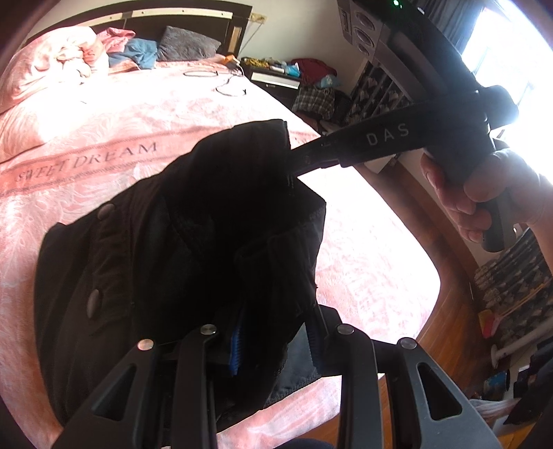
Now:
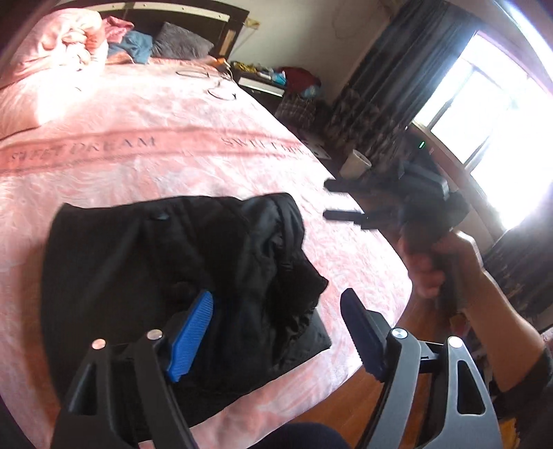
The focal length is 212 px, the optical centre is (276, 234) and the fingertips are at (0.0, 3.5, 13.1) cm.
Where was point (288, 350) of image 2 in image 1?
[280, 378]
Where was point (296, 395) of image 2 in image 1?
[295, 418]
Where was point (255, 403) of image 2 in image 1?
[246, 426]
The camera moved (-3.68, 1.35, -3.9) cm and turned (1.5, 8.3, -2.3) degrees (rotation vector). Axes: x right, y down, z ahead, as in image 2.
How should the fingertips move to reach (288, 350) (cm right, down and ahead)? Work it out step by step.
Same point in image 1: (280, 378)
Lens distortion: noticeable, but triangulation still works here
With the camera's turn undone = (280, 378) rotated by (-1.5, -8.3, 2.3) degrees = (243, 387)
Parallax in x = 243 - 288 = -45 px
Pixels from centre = 243 - 276 = -33 px
Depth = (focal length · move right - pixels from centre · move ahead) / parallax = (212 · (-3.68) - (-33) · (-3.9)) / (-45) = (-780.16 - 128.7) / (-45) = -908.86 / (-45) = 20.2 cm
Right of the camera ≈ 1.2 cm
Down from the camera ≈ 12.4 cm
From the fingertips = (right, down, depth) - fingertips = (1.2, 12.4, 20.2) - (0.0, 3.5, 13.1) = (1.2, 8.9, 7.1) cm
Between the fingers? no
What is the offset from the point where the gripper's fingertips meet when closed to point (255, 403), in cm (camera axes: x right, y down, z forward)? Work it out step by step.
Same point in image 1: (246, 426)
Lens distortion: too large to triangulate
Estimated depth ≈ 18.3 cm
Right of the camera ≈ -2.4 cm
Down from the camera ≈ 19.3 cm
From the fingertips = (right, down, depth) - fingertips = (-2.4, 19.3, 18.3) - (0.0, 3.5, 13.1) = (-2.4, 15.8, 5.2) cm
Between the fingers? no
